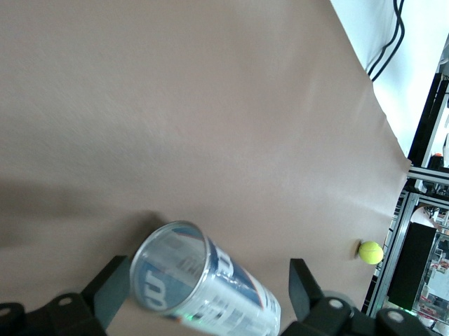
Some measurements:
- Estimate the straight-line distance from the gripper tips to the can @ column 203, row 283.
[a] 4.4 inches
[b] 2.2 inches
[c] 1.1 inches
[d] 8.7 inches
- c
